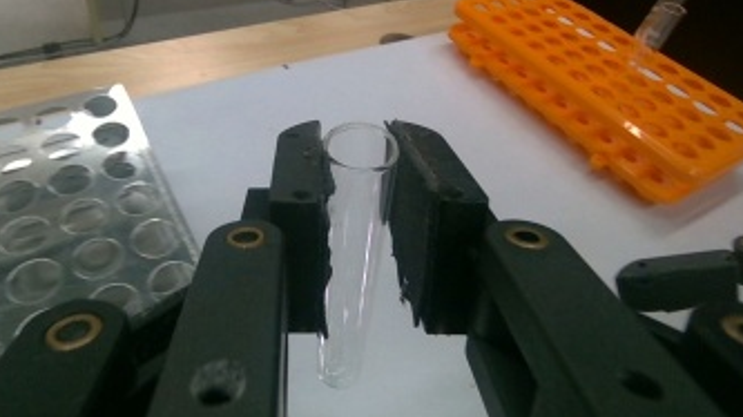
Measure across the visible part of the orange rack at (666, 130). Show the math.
Real span ≈ 23.7 cm
Edge pixels: (455, 7), (725, 169)
Span in pixels = sqrt((725 - 455)^2 + (169 - 7)^2) = 315 px
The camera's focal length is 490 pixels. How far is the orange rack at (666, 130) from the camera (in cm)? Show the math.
Depth = focal length * real span / span in pixels = 490 * 23.7 / 315 = 36.9 cm
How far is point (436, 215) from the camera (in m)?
0.08
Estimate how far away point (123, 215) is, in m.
0.21
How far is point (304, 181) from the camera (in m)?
0.09
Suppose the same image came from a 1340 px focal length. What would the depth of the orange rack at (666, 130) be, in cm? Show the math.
Depth = focal length * real span / span in pixels = 1340 * 23.7 / 315 = 100.8 cm
